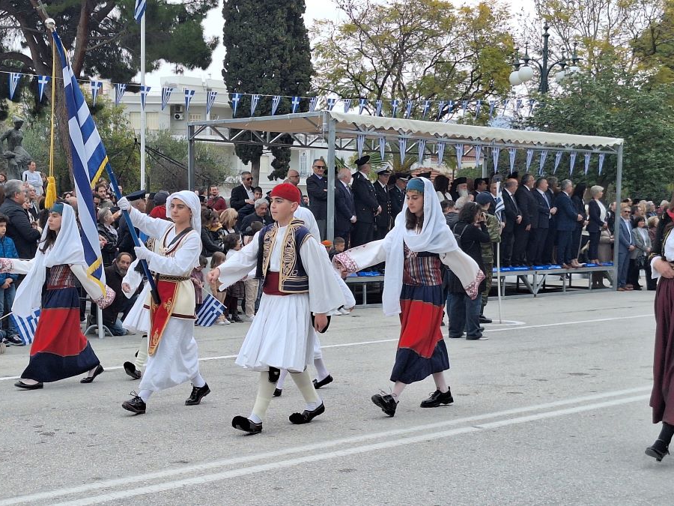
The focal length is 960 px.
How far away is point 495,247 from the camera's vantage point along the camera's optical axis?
18284 millimetres

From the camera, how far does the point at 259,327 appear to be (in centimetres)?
713

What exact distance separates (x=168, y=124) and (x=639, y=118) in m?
53.2

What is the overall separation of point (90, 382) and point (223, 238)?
576cm

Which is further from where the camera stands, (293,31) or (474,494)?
(293,31)

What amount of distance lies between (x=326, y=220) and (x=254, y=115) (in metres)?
17.8

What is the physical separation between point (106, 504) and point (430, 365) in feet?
10.9

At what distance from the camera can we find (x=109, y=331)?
12.9 metres

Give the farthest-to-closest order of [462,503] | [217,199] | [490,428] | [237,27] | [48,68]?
[237,27] → [48,68] → [217,199] → [490,428] → [462,503]

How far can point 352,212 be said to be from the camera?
16.6 metres

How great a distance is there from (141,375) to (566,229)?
12.6 metres

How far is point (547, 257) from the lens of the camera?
66.1 ft

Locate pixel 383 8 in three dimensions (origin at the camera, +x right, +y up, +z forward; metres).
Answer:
(1.86, 9.72, 38.24)

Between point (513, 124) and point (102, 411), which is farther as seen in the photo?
point (513, 124)

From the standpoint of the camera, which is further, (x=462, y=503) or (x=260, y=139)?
(x=260, y=139)

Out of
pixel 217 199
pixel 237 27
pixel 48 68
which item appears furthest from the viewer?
pixel 237 27

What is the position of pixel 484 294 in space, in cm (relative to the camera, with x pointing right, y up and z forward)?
(217, -61, 1425)

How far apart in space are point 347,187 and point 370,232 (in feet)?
3.56

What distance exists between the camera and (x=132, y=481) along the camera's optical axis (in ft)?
18.4

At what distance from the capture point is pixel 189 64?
2882 centimetres

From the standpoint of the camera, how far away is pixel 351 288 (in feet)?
57.8

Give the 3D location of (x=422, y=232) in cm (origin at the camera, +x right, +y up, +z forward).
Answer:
(70, 16, 784)

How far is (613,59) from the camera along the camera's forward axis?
3391 centimetres
